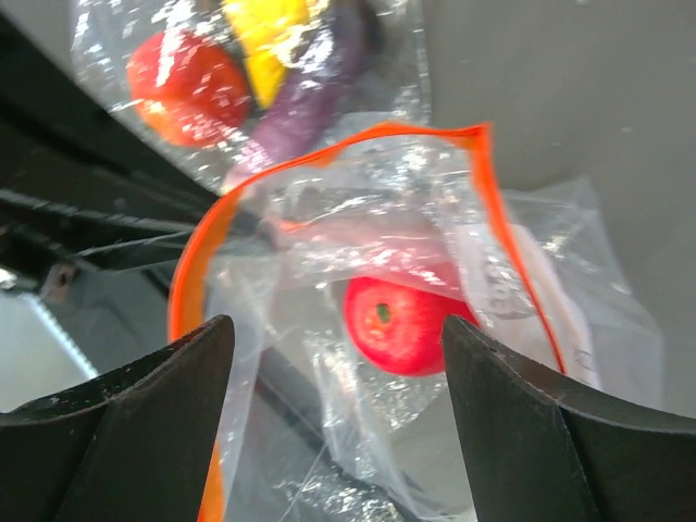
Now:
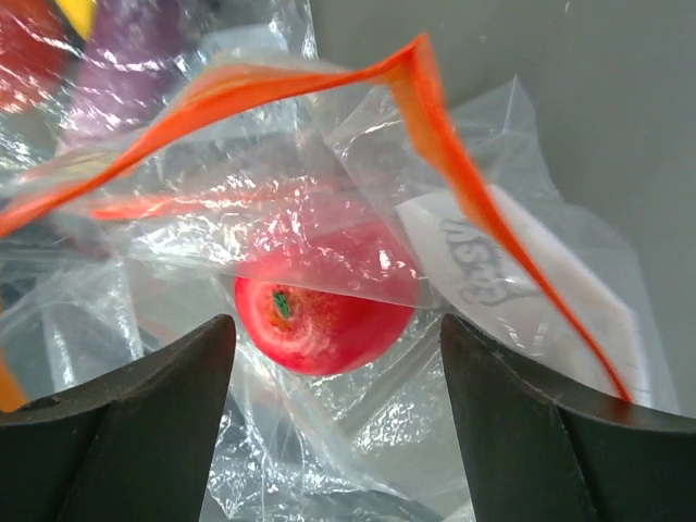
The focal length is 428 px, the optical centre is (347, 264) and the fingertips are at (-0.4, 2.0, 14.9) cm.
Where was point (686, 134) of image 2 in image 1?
out of view
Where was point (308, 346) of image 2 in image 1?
[395, 348]
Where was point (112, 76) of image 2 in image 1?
[278, 135]
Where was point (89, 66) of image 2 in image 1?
[264, 127]
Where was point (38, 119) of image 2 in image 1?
[219, 157]
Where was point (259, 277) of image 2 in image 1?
[369, 290]
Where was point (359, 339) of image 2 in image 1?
[434, 348]
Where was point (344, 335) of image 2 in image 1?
[424, 343]
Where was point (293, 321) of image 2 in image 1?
[387, 327]
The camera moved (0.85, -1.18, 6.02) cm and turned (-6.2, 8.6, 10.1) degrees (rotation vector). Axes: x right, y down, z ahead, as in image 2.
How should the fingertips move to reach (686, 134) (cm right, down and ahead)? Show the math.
Same point in image 1: out of view, so can't triangulate
Depth ≈ 17.7 cm
Right of the camera ≈ 14.2 cm
Down from the camera ≈ -5.5 cm
From the fingertips = (right, down, depth) − fingertips = (14.2, -5.5, 17.7) − (-0.4, 2.0, 14.9) = (14.6, -7.5, 2.8) cm
Would the fingertips close on that exact spot? no
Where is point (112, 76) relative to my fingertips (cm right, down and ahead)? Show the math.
Same point in image 1: (278, 135)
Lens distortion: small
Corrected for the turn = (278, 135) rotated by (6.2, -8.6, -10.1) degrees = (178, 98)
Disparity in x = 178 − 112 = 66 px
Pixels from centre = 178 − 347 = -169 px
Depth = (focal length × move right − pixels from centre × move ahead) / disparity = (428 × 0.85 − (-169) × 6.02) / 66 = (363.8 − (-1017.38)) / 66 = 1381.18 / 66 = 20.9 cm
Right of the camera ≈ -11.7 cm
Down from the camera ≈ -9.3 cm
From the fingertips = (right, down, depth) − fingertips = (-11.7, -9.3, 20.9) − (-0.4, 2.0, 14.9) = (-11.3, -11.3, 6.0) cm
Would the fingertips close on that exact spot? no
